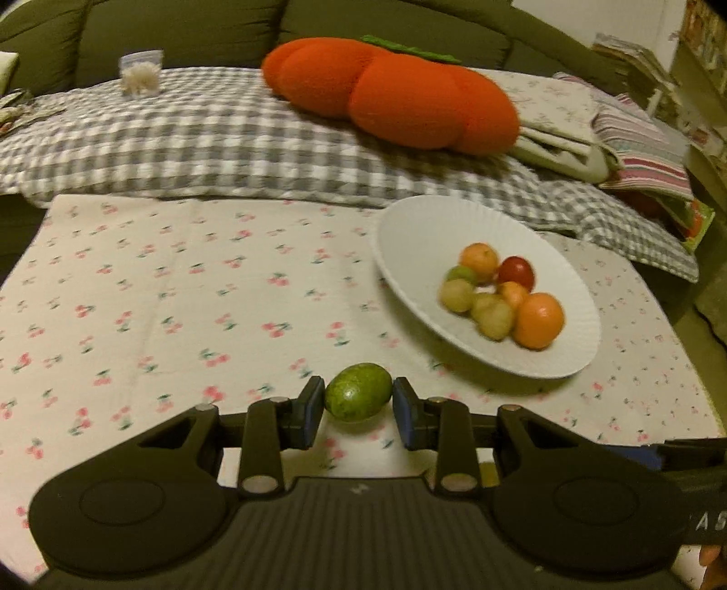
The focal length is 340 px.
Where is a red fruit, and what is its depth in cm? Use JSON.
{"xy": [516, 269], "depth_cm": 26.6}
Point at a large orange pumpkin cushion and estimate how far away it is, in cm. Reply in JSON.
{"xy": [410, 101], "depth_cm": 29.4}
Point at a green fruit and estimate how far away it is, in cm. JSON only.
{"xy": [359, 390], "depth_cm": 15.0}
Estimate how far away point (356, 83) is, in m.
0.294
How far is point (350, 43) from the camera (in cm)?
31.6
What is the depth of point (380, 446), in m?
0.178
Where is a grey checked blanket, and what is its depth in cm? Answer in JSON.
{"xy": [216, 134], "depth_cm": 29.7}
